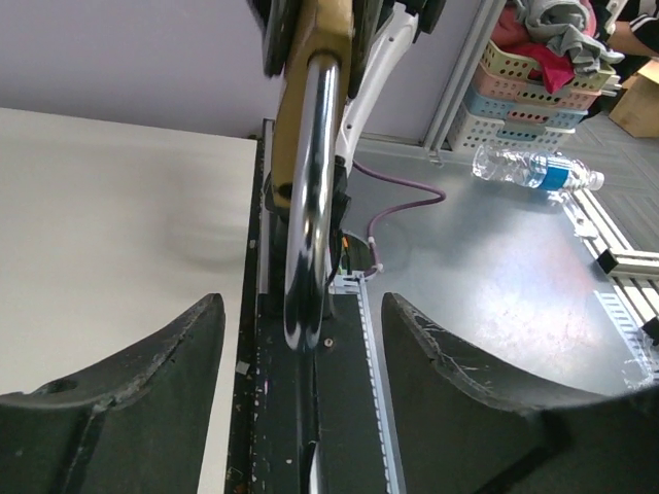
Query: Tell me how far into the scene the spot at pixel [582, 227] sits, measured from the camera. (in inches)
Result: 28.6 inches
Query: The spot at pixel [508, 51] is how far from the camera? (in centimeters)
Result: 69.7 centimeters
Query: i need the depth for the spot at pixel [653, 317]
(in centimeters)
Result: 58.5 centimeters
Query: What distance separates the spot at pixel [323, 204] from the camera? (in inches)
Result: 3.5 inches
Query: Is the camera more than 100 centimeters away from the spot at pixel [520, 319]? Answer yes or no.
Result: no
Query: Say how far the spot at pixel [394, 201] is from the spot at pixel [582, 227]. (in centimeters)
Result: 31.3 centimeters
